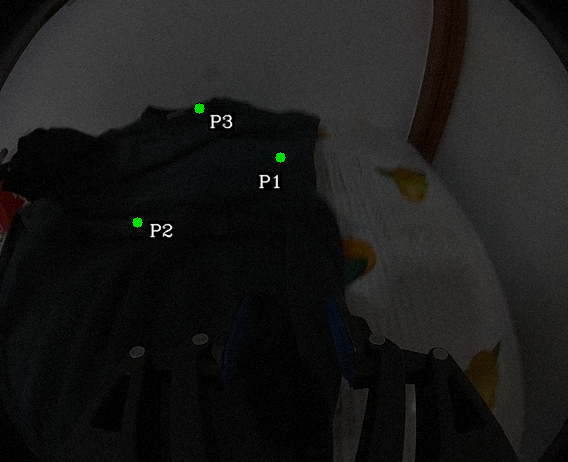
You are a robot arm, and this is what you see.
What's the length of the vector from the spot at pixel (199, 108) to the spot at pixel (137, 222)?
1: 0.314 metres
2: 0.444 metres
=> 1
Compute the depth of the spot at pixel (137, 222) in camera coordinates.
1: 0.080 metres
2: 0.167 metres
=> 2
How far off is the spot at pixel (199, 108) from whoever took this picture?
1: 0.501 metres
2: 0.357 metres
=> 2
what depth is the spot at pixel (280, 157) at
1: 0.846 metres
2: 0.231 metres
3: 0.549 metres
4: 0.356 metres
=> 2
